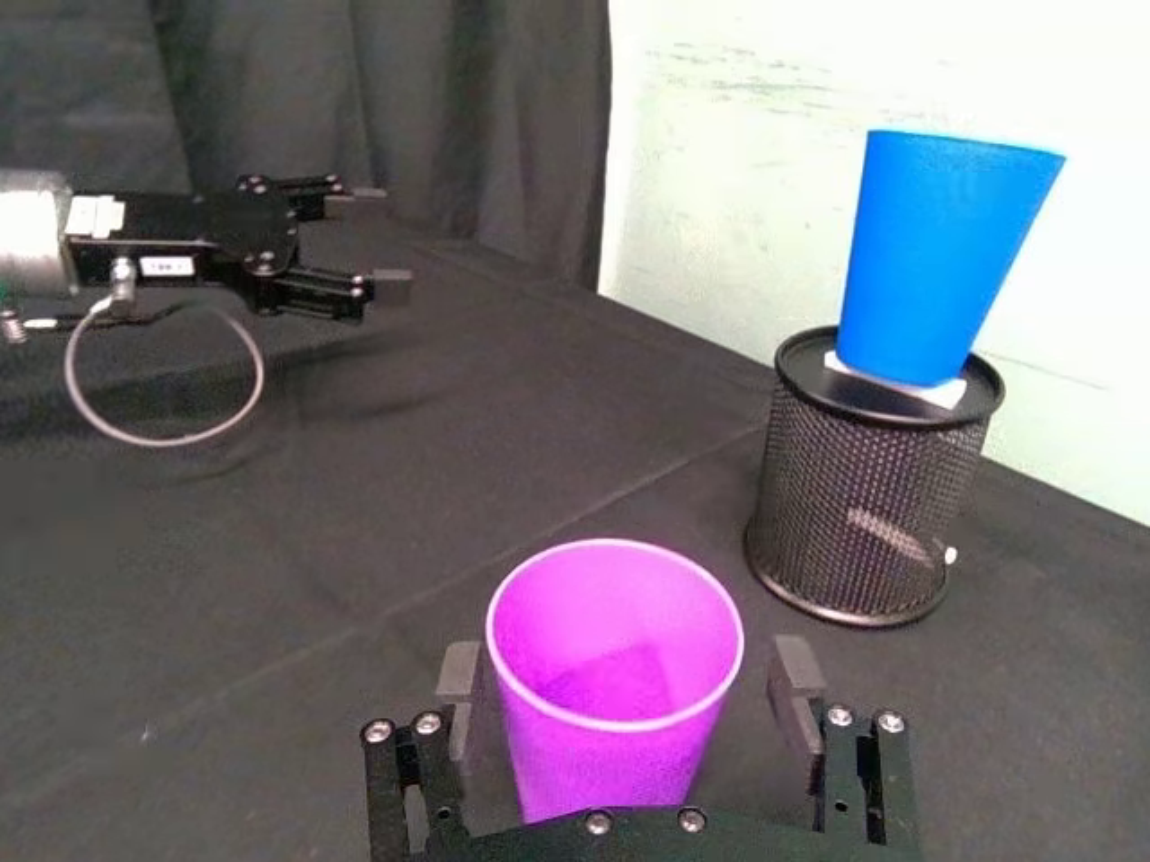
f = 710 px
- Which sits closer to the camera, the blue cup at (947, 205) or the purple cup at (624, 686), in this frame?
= purple cup
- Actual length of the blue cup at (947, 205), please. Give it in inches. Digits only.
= 3.2
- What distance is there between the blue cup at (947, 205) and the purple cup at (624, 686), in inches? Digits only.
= 7.0
